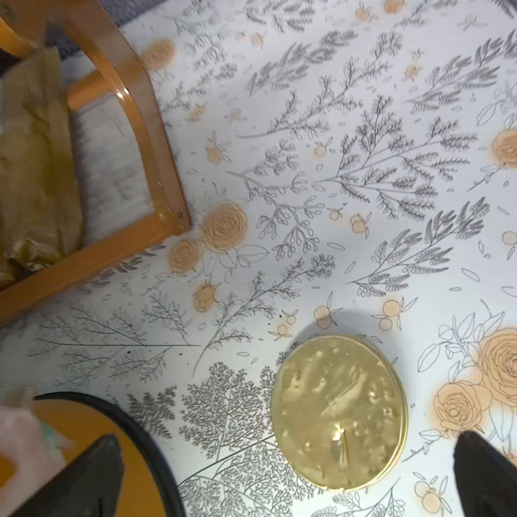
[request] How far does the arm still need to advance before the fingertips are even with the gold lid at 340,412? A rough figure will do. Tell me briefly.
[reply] Estimated 91 mm.
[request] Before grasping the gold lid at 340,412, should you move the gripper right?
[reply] yes
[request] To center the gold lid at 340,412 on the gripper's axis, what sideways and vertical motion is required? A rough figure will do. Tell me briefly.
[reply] Move 35 mm to the right and 91 mm down.
